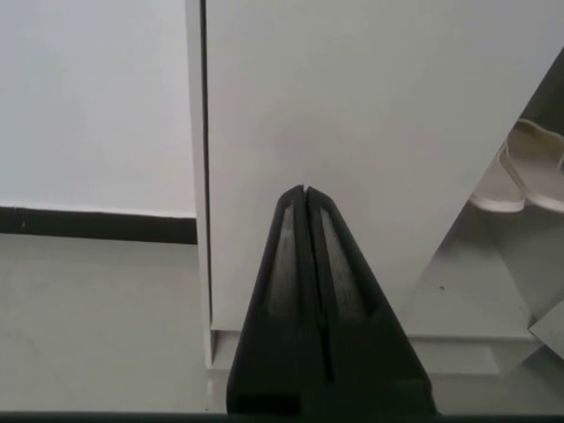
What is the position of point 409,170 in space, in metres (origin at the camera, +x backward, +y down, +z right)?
(-0.346, -0.036, 0.114)

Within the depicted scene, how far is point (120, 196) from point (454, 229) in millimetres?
647

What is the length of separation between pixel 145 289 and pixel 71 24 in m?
0.466

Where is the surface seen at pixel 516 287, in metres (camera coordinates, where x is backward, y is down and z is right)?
(-0.661, 0.130, 0.402)

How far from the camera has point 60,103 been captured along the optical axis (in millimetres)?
600

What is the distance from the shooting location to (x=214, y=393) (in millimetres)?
627

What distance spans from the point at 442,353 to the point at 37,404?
0.677 meters

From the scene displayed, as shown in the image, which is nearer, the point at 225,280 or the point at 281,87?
the point at 281,87

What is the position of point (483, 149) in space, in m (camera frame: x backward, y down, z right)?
(-0.335, -0.053, 0.174)

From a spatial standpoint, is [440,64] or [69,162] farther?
[69,162]

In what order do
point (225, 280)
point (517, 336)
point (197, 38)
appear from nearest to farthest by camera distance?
point (197, 38) < point (225, 280) < point (517, 336)

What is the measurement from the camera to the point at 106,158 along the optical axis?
67.3cm

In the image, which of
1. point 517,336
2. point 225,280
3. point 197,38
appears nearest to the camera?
point 197,38

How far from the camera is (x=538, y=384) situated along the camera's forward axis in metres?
0.706

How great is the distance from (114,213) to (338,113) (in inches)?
23.84

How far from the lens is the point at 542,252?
612 millimetres

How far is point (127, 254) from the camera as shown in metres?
0.786

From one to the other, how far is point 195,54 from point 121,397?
1.878 feet

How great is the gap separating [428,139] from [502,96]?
61mm

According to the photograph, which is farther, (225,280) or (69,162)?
(69,162)

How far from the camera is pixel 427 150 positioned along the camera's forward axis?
0.331m

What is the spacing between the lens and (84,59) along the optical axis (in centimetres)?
55.3

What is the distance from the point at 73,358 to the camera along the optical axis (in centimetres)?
63.4
